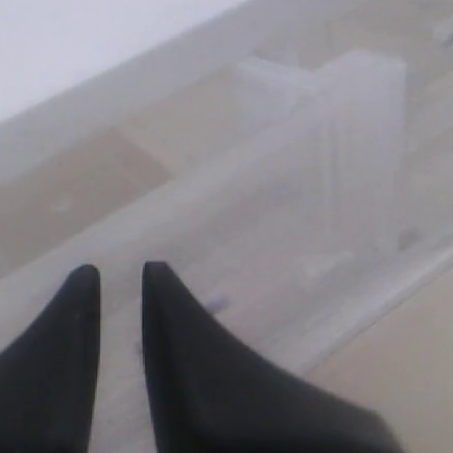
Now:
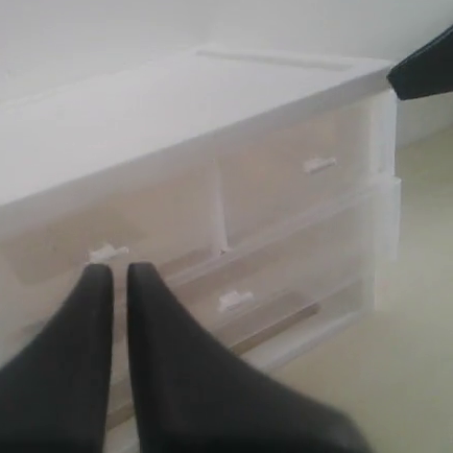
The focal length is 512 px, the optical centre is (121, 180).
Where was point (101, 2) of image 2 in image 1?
out of view
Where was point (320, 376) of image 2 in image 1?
[427, 318]
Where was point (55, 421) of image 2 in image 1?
on the gripper
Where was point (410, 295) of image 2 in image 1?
out of view
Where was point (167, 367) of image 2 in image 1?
on the gripper
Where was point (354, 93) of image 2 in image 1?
out of view
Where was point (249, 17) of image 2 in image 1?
out of view
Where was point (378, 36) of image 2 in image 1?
out of view
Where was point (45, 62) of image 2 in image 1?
out of view
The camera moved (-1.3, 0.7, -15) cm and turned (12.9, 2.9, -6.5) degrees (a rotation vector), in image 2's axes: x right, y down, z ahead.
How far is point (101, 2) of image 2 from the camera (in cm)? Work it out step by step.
Same point in image 1: out of view, so can't triangulate
Depth by eye ~ 51.7 cm
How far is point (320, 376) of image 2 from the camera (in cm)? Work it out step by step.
Same point in image 1: (427, 318)
Lens distortion: small
With the camera's turn undone = (427, 318) rotated by (-12.9, -2.9, 6.5) degrees = (396, 482)
Disparity in y = 482 - 376 = 106 px
Pixels from centre = 482 - 180 = 302 px
Depth = (focal length * move down - pixels from centre * move ahead) / disparity = (512 * 0.7 - 302 * (-15)) / 106 = (358.4 - (-4530)) / 106 = 4888.4 / 106 = 46.1 cm
